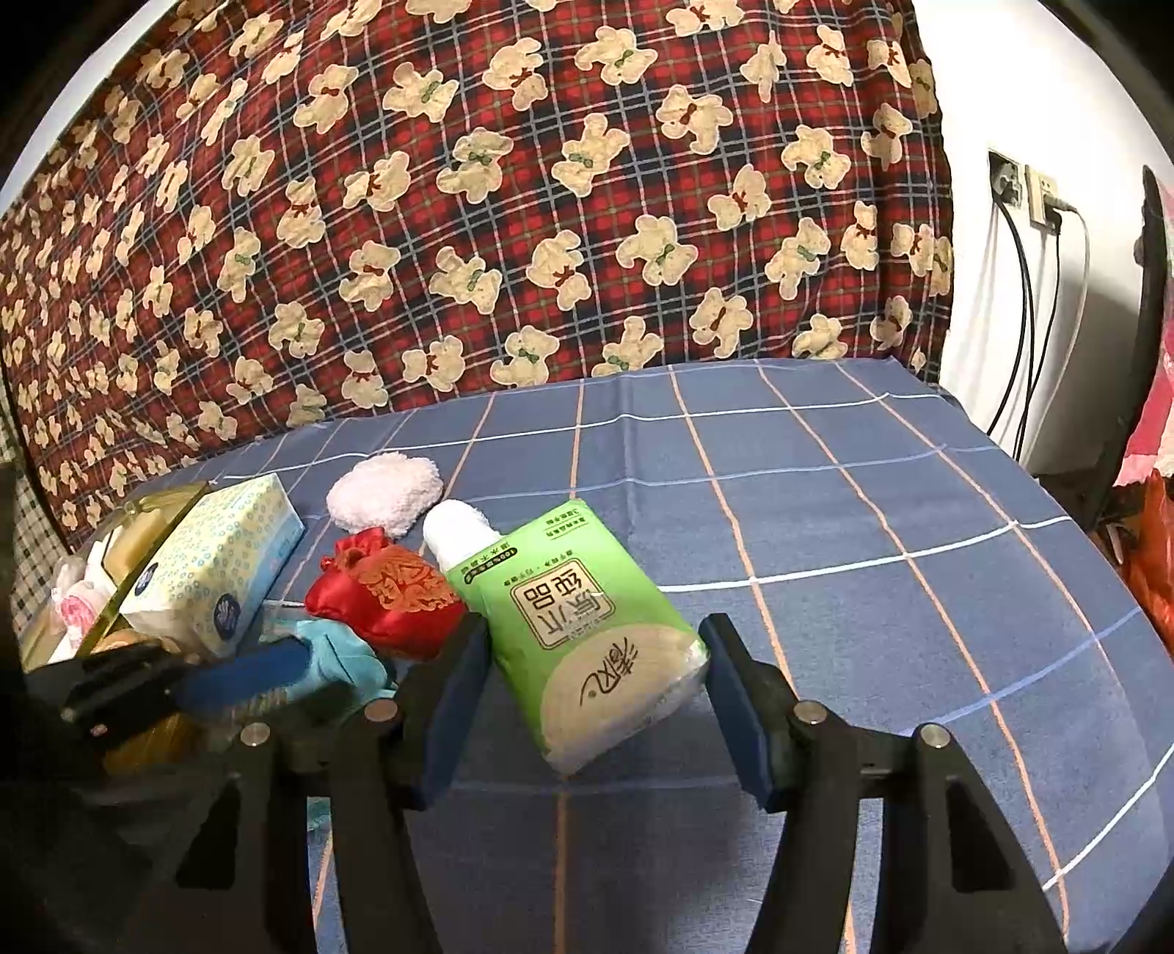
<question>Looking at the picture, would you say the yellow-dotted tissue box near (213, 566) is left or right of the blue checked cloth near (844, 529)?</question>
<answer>Left</answer>
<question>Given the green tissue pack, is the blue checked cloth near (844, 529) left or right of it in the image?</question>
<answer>Right</answer>
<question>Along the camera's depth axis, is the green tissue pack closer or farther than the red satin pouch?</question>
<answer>Closer</answer>
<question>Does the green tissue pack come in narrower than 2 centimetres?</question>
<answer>No</answer>
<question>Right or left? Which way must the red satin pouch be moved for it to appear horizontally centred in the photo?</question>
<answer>Right</answer>
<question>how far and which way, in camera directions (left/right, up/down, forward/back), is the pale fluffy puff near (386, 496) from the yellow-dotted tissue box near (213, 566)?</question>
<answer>8.6 centimetres to the right, 4.0 centimetres up, 7.3 centimetres forward</answer>
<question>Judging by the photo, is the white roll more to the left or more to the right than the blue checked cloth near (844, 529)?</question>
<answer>Left</answer>
